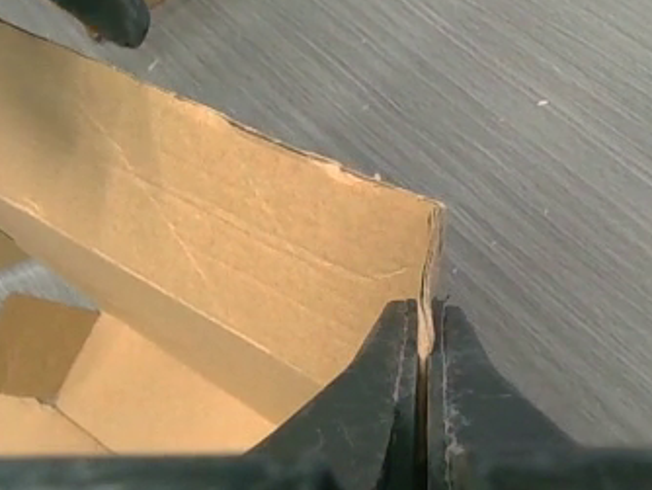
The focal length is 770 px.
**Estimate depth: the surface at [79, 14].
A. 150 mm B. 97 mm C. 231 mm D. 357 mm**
C. 231 mm

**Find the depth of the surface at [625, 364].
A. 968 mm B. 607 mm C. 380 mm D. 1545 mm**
C. 380 mm

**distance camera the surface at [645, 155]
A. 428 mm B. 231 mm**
A. 428 mm

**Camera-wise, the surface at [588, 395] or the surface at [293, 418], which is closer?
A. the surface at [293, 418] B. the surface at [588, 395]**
A. the surface at [293, 418]

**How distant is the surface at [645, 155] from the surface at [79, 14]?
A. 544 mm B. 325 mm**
B. 325 mm

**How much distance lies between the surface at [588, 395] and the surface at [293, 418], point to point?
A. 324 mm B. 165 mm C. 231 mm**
A. 324 mm

